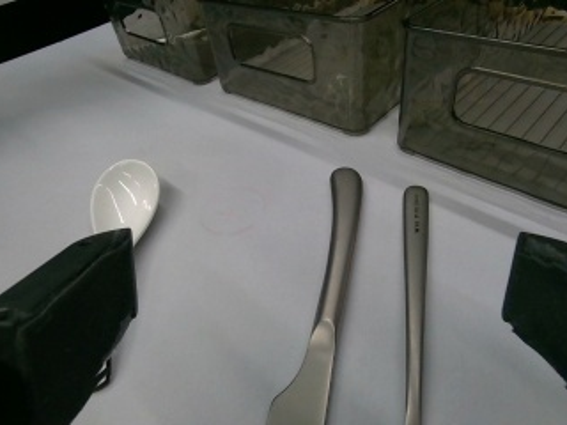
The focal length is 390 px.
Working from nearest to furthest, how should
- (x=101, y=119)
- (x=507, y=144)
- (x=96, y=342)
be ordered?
1. (x=96, y=342)
2. (x=507, y=144)
3. (x=101, y=119)

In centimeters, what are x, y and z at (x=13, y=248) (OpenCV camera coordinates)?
(-16.4, 2.2, 23.1)

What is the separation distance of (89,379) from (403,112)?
0.207 meters

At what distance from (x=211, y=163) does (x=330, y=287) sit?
13.2 centimetres

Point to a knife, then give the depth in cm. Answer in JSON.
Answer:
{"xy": [330, 293], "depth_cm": 17.4}

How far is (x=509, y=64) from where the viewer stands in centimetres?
16.9

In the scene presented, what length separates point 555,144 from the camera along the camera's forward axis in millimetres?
228

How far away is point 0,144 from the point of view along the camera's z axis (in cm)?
33.1

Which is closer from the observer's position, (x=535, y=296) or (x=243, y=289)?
(x=535, y=296)

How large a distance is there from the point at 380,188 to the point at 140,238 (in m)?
0.140

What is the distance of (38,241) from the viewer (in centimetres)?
23.3

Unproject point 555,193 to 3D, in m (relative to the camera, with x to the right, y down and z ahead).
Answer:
(0.133, -0.009, 0.189)

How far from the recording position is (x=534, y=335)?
0.079m

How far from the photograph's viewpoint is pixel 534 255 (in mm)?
76

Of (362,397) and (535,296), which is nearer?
(535,296)

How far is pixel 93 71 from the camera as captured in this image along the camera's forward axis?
42.4cm

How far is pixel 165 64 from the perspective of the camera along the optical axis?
1.237 ft

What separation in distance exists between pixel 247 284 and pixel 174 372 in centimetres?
5.0
